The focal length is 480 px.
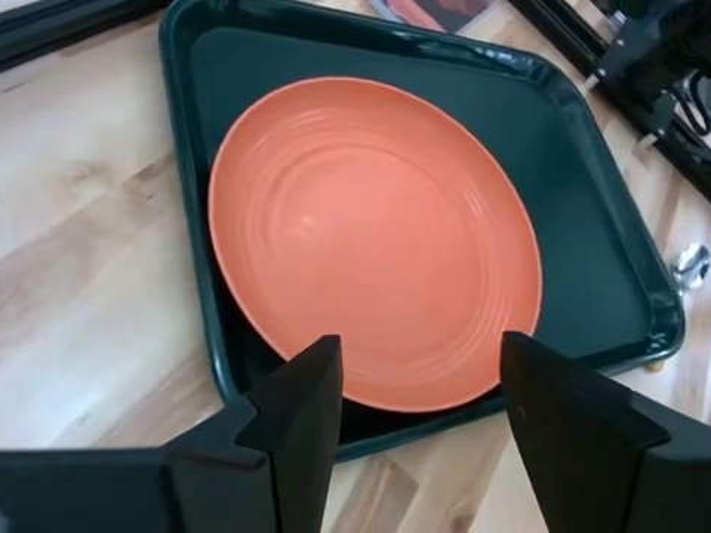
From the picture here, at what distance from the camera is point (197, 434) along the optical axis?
0.208ft

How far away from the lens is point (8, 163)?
0.28 metres

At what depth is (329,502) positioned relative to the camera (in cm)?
27.3

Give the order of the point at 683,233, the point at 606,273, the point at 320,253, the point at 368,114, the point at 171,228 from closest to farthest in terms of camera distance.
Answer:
1. the point at 171,228
2. the point at 320,253
3. the point at 368,114
4. the point at 606,273
5. the point at 683,233

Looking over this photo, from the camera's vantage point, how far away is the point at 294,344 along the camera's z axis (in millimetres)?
290

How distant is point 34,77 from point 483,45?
40.6 centimetres

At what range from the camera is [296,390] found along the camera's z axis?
0.08 meters

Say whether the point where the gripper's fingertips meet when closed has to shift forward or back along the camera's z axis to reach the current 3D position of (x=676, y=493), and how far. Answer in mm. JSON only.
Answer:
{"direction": "back", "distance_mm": 58}

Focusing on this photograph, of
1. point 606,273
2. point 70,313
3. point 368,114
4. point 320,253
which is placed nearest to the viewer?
point 70,313

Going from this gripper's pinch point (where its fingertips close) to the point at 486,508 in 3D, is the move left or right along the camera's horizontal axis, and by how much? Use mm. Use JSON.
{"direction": "right", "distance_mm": 73}

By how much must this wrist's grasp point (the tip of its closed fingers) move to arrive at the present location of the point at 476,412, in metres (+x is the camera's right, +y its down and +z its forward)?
(0.068, 0.079, 0.214)

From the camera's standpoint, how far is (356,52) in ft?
1.44

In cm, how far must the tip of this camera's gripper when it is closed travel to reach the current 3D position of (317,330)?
20.1

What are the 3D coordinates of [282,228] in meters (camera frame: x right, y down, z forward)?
(-0.048, -0.025, 0.323)

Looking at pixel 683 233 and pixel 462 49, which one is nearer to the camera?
pixel 462 49

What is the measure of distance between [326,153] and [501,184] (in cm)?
14.7

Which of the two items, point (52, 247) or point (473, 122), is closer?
point (52, 247)

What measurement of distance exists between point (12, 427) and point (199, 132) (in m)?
0.20

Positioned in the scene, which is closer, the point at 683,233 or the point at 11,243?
the point at 11,243

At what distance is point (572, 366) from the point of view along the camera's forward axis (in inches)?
3.32

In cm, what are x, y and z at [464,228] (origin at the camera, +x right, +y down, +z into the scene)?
(9.0, -3.1, 39.2)

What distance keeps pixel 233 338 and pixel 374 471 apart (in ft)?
0.39

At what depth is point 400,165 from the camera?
0.39 meters

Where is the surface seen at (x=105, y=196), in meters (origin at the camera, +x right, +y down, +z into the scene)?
(-0.148, -0.042, 0.290)

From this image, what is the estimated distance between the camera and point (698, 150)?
0.61 m

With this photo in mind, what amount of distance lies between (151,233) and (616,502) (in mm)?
284

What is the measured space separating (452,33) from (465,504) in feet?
1.49
